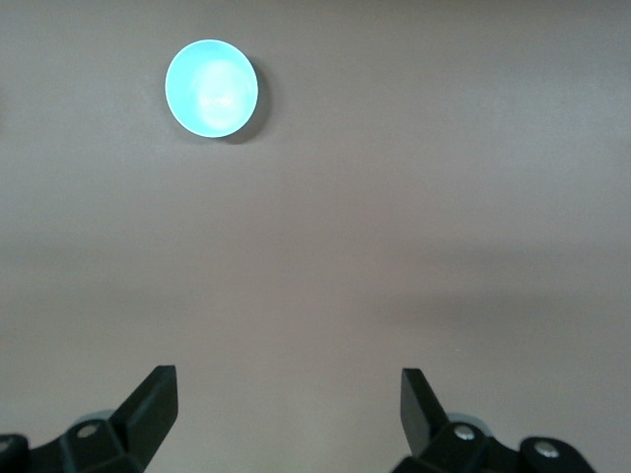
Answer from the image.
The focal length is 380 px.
Question: Edge to edge, how wide is the blue bowl at (212, 87)?
Answer: 12.1 centimetres

